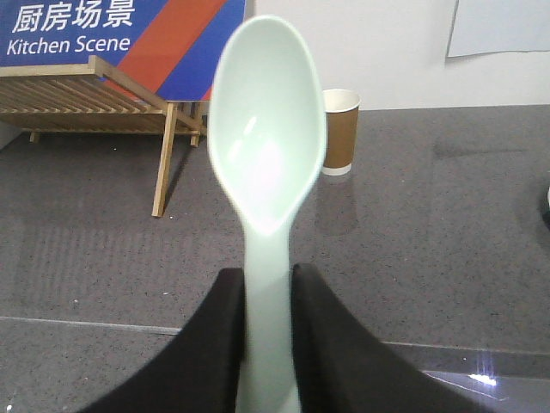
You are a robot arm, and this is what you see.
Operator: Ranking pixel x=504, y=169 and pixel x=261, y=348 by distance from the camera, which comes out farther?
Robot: pixel x=504, y=169
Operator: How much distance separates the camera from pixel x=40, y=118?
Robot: 83.6 centimeters
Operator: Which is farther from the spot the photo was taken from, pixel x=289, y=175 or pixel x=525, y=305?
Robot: pixel x=525, y=305
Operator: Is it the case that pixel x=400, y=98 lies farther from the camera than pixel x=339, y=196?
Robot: yes
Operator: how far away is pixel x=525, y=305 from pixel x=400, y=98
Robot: 54.5 centimeters
